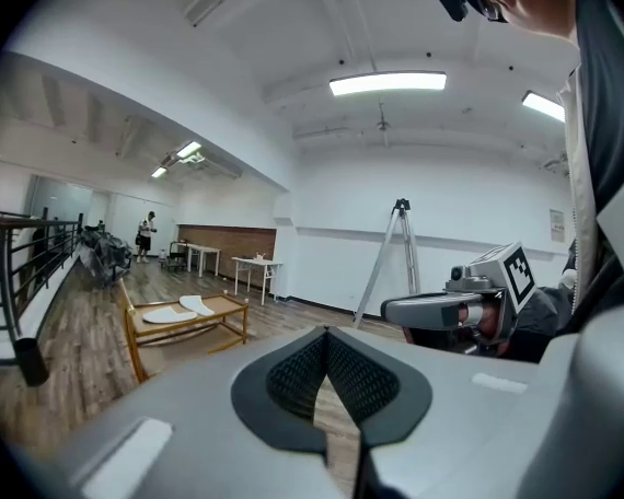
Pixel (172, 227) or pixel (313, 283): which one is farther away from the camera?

pixel (172, 227)

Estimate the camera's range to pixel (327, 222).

about 289 centimeters

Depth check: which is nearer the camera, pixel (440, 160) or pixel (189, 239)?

pixel (440, 160)

